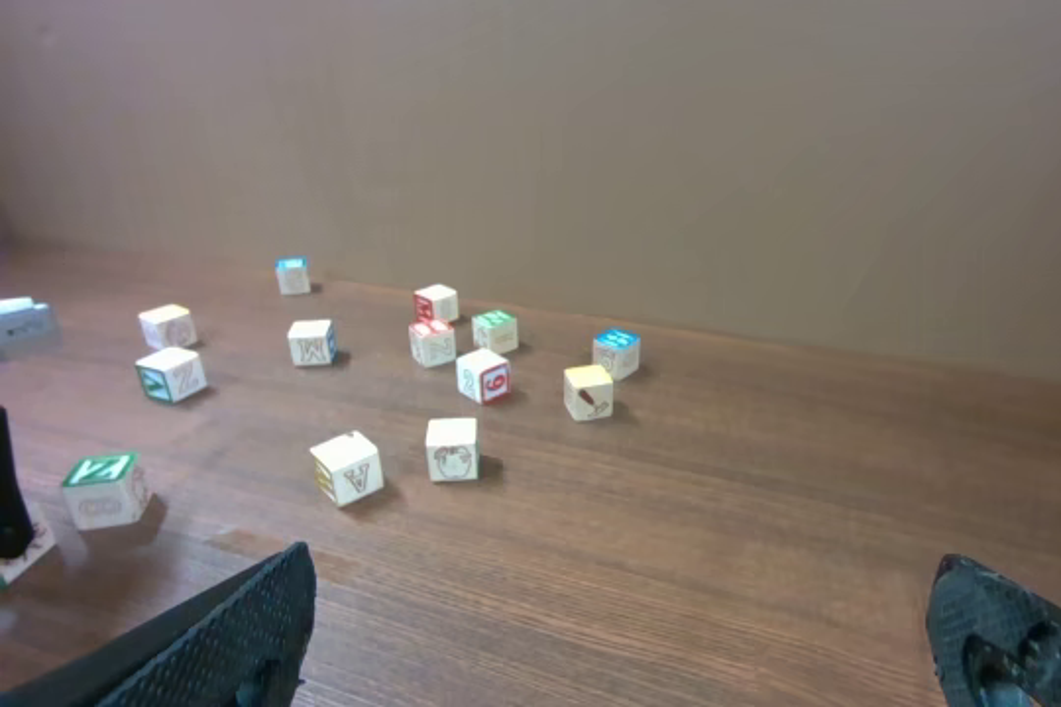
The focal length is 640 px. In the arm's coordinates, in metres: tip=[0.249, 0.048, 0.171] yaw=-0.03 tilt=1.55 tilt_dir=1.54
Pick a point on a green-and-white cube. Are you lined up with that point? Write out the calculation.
Green-and-white cube: at (107, 493)
Where the gripper would land if lowered vertically: below the picture
Error right in the picture ~ -0.283 m
Error up in the picture ~ 0.209 m
Picture right, in the arm's axes = (cos(yaw), sin(yaw)) = (cos(-0.03), sin(-0.03)) = (1.000, -0.030)
Picture up, in the arm's axes = (-sin(yaw), cos(yaw)) = (0.030, 1.000)
Move = error right * picture right + error up * picture up = -0.283 * (1.000, -0.030) + 0.209 * (0.030, 1.000) = (-0.277, 0.217) m
Target = tip + move = (0.249, 0.048) + (-0.277, 0.217) = (-0.028, 0.265) m
Distance to move = sqrt((-0.277)**2 + 0.217**2) = 0.352 m
Lined up (within 0.02 m)? 0.352 >= 0.02, so no
